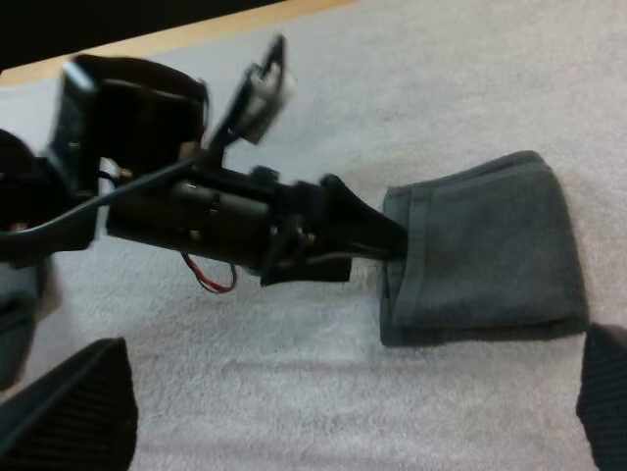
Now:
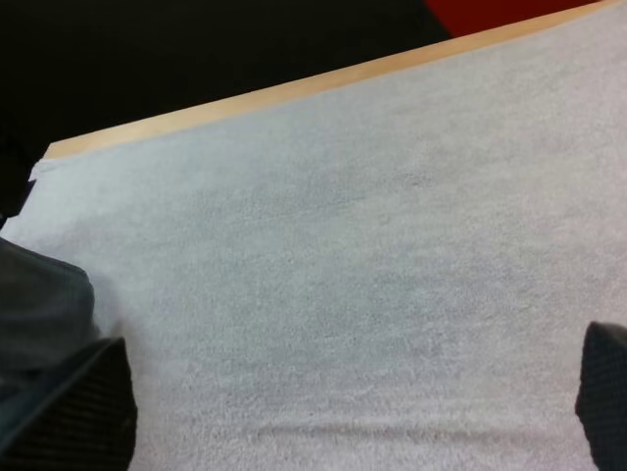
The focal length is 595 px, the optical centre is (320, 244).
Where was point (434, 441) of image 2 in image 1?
[397, 376]
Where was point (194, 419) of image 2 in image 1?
[157, 355]
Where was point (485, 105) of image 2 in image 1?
[461, 37]
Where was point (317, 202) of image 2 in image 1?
[285, 137]
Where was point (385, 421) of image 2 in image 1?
[349, 357]
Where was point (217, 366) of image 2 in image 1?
[180, 303]
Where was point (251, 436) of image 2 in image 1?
[215, 371]
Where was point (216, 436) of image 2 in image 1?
[179, 371]
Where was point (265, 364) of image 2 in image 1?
[230, 301]
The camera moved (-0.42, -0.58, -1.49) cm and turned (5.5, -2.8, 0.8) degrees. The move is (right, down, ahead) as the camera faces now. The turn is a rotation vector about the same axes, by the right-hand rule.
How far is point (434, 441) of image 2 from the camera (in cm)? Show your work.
Same point in image 1: (397, 376)
Lens distortion: small
With the camera's turn undone = (397, 376) rotated by (-5.5, 2.8, -0.8) degrees = (432, 437)
Disparity in y = 437 − 441 = -4 px, too small to triangulate
Estimated depth ≈ 46.6 cm
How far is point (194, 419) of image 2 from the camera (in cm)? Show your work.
Same point in image 1: (157, 355)
Lens distortion: small
With the camera's turn undone = (157, 355) rotated by (-5.5, 2.8, -0.8) degrees = (187, 416)
Disparity in x = 187 − 194 = -7 px, too small to triangulate
Estimated depth ≈ 56.5 cm
